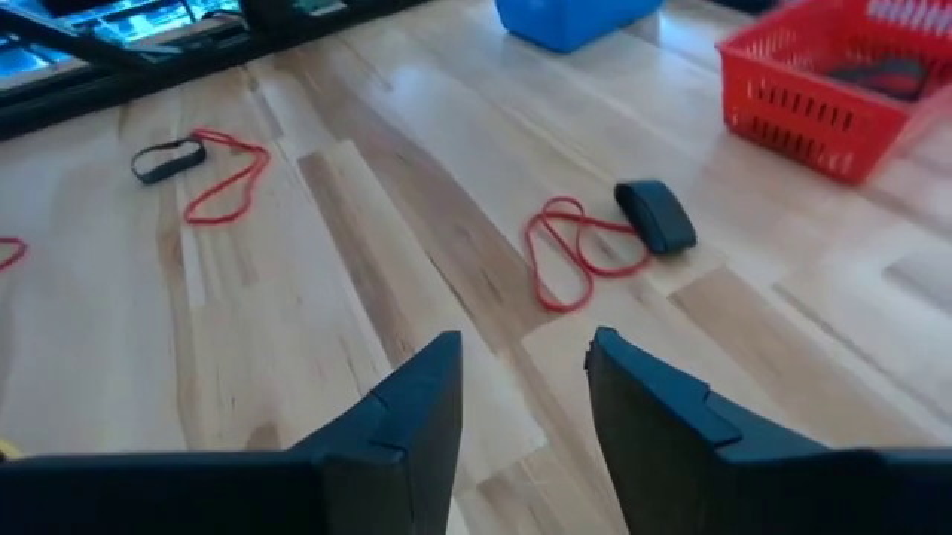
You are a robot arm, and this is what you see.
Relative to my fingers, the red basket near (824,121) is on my right.
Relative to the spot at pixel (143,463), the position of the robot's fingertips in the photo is higher.
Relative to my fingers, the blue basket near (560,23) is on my right.
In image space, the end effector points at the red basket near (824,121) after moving up.
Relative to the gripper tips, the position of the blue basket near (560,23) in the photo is higher.
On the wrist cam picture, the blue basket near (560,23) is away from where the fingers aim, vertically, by 4.1 inches up.
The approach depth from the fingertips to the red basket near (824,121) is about 6.8 inches.
